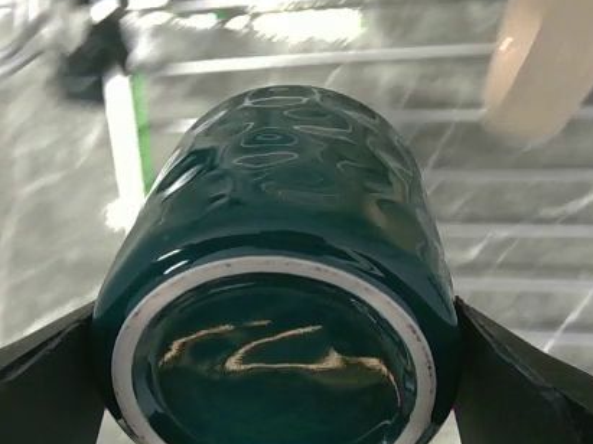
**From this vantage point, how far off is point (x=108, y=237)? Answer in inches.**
12.6 in

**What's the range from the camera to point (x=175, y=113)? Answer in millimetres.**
290 mm

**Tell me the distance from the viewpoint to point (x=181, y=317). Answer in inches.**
4.3 in

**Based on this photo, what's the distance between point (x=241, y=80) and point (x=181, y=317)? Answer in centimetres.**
19.0 cm

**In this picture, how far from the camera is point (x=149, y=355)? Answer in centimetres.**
11.2 cm

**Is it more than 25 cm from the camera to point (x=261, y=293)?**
no

